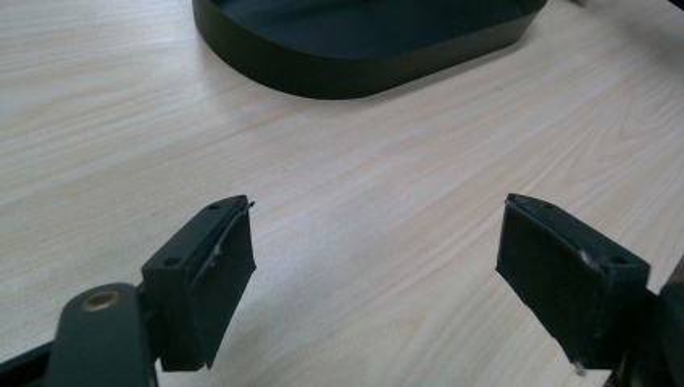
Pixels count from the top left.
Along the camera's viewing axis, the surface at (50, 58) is 172 mm out.
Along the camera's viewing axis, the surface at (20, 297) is 119 mm out.
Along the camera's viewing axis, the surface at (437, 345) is 146 mm out.
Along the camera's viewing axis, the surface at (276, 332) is 134 mm out.
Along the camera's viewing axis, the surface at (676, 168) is 255 mm out.
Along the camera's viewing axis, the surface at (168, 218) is 146 mm out.
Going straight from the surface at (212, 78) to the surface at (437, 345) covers 174 mm.
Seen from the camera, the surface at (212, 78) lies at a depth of 191 mm.
